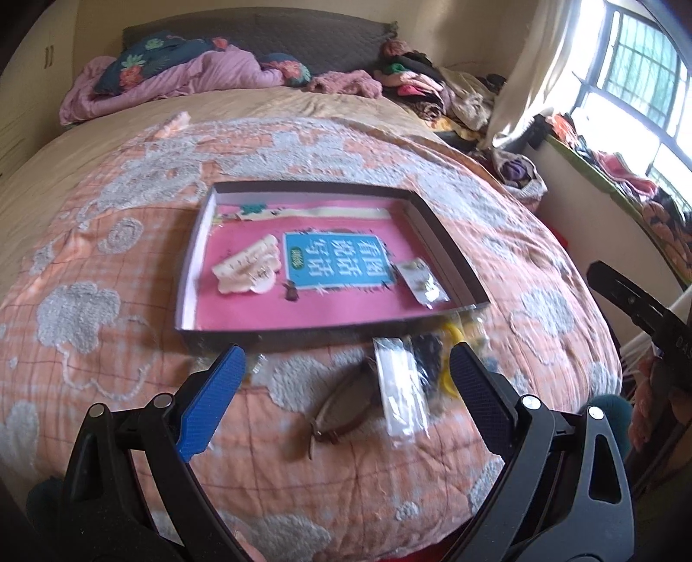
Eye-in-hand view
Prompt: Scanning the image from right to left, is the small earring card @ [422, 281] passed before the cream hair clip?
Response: yes

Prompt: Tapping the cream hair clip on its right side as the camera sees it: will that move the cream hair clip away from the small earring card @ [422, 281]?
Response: yes

